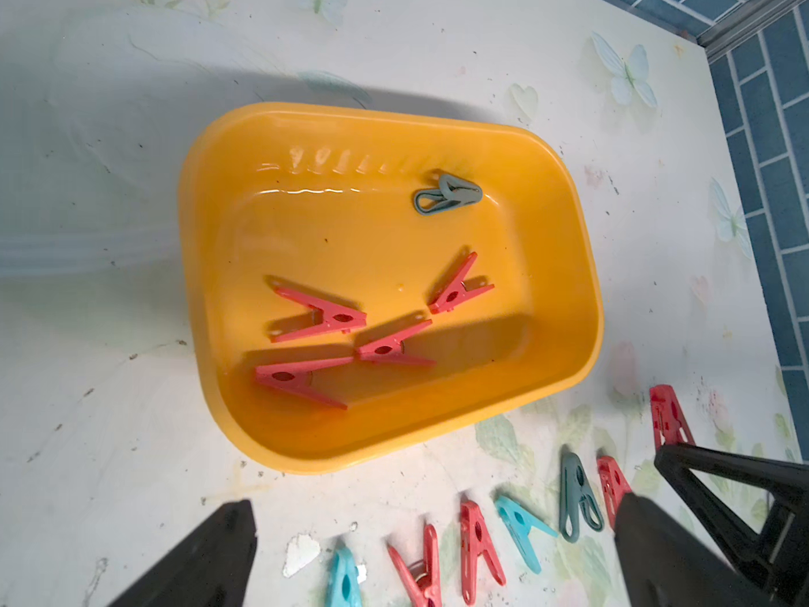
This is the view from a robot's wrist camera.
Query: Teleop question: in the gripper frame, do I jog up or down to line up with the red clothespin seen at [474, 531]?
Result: down
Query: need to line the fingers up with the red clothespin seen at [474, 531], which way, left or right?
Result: right
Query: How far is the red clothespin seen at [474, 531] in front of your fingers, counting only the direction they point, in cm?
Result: 10.0 centimeters
